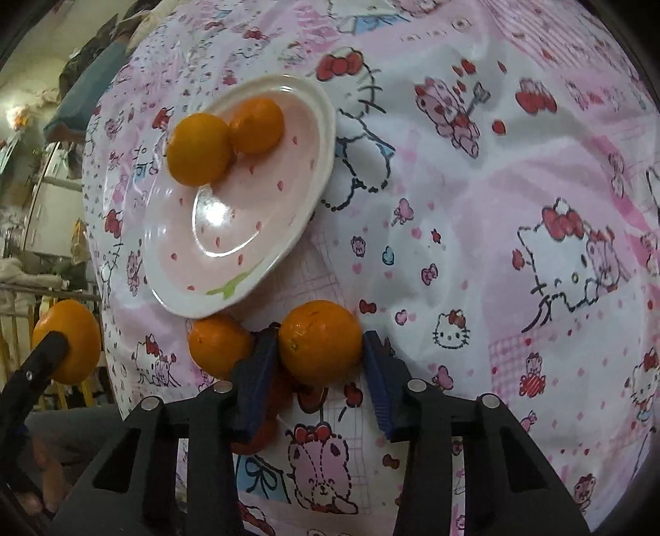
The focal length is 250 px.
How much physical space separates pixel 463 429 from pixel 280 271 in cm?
12.5

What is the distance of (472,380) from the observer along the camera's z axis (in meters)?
0.088

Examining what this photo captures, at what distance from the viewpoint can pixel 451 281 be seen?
10.3 centimetres

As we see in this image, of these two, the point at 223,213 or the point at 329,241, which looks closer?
the point at 329,241

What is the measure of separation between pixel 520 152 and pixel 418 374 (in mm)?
129

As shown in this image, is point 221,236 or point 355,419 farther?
point 221,236

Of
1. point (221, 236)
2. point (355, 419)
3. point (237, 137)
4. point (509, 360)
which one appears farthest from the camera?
point (221, 236)

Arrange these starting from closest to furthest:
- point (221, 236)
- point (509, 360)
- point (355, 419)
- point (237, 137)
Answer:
point (509, 360), point (355, 419), point (237, 137), point (221, 236)

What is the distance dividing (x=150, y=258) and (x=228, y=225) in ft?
0.276

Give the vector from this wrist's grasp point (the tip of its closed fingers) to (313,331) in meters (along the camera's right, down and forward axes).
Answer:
(-0.004, -0.012, -0.019)

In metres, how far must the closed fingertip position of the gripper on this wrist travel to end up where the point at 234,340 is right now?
0.050

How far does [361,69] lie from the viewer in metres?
0.126

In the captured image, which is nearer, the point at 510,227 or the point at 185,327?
the point at 510,227

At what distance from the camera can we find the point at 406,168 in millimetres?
116

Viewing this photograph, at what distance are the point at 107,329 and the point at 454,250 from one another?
0.370m

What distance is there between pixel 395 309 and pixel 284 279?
0.221ft

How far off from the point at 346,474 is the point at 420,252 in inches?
4.75

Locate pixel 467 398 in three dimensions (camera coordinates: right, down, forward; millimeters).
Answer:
(64, 53, 87)

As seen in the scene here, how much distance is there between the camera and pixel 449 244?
0.109 meters

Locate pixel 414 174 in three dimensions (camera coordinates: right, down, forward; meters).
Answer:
(0.048, -0.051, 0.115)

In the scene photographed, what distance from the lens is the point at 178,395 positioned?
18.4cm

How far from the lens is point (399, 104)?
0.118 meters

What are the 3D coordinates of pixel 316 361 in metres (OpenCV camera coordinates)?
(-0.002, 0.038, 0.108)

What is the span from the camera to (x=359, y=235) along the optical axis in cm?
12.4

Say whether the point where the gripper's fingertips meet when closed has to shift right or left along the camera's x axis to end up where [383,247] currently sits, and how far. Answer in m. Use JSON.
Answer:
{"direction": "right", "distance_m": 0.028}

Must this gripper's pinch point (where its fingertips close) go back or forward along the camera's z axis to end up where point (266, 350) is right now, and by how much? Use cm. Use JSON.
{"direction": "back", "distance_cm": 2.4}

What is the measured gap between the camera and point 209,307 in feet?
0.461
